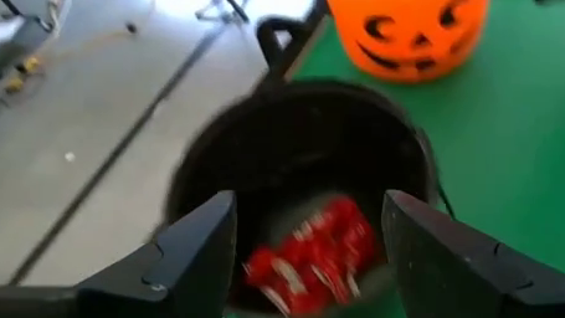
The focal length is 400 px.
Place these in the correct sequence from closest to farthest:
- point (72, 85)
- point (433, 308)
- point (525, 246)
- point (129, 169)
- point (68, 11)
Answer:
point (433, 308), point (525, 246), point (129, 169), point (72, 85), point (68, 11)

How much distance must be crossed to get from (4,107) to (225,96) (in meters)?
1.65

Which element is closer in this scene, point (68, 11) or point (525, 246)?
point (525, 246)

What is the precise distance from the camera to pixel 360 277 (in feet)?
1.07

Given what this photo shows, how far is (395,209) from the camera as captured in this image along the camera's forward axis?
9.8 cm

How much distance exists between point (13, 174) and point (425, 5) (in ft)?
7.60

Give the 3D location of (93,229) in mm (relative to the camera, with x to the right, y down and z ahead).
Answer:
(-794, 295, 1654)

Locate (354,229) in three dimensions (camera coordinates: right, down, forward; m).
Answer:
(0.060, 0.058, 0.343)

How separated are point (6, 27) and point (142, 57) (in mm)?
1552

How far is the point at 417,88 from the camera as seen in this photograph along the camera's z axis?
1.454 feet

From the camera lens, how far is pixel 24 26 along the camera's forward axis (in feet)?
9.67

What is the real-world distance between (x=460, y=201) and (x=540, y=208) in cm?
5.9

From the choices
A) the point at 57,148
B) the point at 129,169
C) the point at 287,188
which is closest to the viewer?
the point at 287,188

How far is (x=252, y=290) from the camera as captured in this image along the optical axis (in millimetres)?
326

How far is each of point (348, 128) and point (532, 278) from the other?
0.874 feet

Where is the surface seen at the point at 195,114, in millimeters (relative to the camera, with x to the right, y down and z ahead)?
(-420, -212, 1908)

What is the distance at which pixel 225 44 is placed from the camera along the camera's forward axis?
219.0 centimetres

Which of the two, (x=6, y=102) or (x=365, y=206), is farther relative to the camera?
(x=6, y=102)

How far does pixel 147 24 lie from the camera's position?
2.58 m

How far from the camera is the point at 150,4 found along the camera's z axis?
273.7 centimetres

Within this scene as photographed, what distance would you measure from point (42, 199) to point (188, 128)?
30.55 inches

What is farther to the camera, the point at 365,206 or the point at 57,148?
the point at 57,148

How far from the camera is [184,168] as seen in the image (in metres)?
0.29
